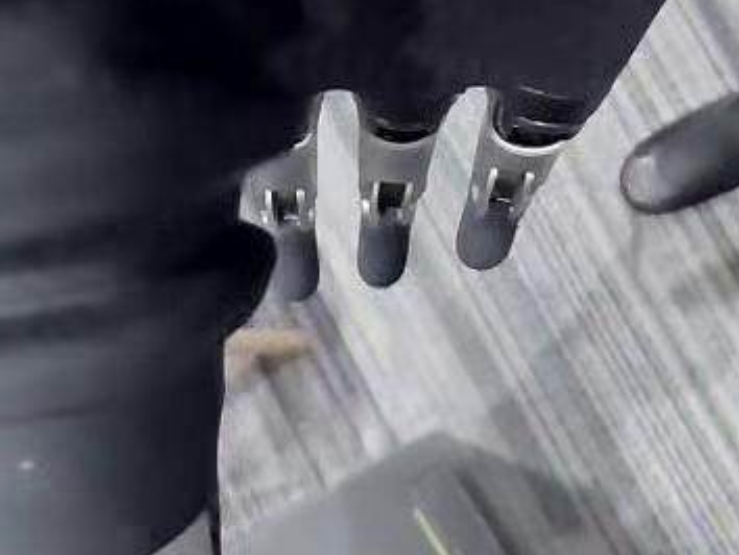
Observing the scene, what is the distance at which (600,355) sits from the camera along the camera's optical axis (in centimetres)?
58.1

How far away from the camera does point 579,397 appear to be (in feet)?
1.924

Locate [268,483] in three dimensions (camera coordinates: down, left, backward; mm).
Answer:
(242, 120, -725)

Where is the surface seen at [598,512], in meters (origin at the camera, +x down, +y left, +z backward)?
(0.220, -0.214, -0.576)

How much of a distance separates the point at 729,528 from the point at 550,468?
156mm

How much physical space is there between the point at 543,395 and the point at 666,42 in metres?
0.323

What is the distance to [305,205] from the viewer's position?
0.519ft

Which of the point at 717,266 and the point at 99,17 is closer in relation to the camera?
the point at 99,17

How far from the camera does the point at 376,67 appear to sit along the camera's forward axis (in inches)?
3.15

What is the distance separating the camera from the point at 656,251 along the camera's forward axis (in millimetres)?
566

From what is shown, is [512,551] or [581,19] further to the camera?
[512,551]

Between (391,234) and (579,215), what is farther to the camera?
(579,215)

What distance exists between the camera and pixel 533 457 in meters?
0.602

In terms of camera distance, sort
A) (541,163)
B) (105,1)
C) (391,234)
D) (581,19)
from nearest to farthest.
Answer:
(105,1) < (581,19) < (541,163) < (391,234)

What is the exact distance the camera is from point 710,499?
0.539 metres

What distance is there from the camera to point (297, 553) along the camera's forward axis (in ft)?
1.210

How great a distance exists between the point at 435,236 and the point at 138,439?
59.9 cm

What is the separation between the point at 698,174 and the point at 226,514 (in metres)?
0.619

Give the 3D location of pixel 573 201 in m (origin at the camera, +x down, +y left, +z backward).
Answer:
(-0.068, -0.186, -0.596)

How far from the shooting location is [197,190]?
5.2cm

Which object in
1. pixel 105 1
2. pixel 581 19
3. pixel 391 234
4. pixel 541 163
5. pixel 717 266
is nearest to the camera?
pixel 105 1

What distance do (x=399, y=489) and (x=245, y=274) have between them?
19.05 inches

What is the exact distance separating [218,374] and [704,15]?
2.022ft
